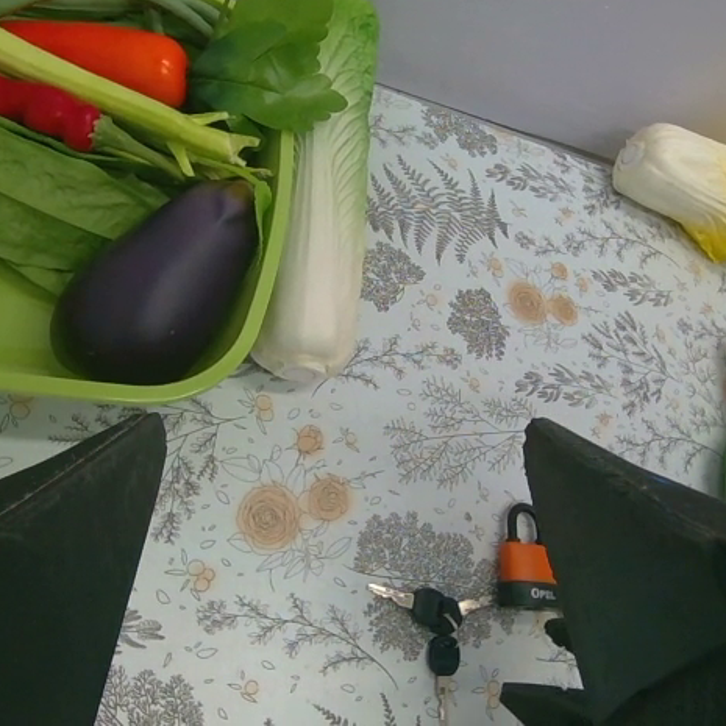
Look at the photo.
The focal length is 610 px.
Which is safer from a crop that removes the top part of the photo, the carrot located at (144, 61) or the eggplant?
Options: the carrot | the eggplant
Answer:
the eggplant
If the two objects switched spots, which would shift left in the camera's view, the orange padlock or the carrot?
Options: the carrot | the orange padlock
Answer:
the orange padlock
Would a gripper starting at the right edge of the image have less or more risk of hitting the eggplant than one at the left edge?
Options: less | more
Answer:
less
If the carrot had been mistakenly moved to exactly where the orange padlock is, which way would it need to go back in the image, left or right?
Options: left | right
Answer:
left
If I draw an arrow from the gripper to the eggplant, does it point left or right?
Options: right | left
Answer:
left
